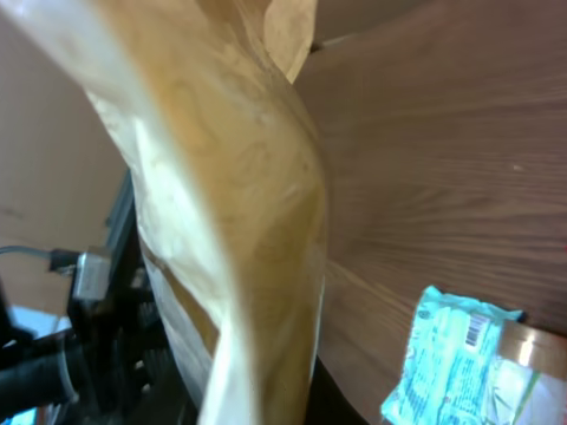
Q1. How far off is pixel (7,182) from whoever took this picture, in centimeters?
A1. roughly 86.0 cm

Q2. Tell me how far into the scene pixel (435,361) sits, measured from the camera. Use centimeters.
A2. roughly 33.6 cm

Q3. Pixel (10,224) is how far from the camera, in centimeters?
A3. roughly 87.3 cm

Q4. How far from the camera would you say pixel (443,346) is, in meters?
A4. roughly 0.337 m

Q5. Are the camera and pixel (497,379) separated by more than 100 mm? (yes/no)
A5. yes

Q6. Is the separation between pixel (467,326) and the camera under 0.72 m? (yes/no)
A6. yes

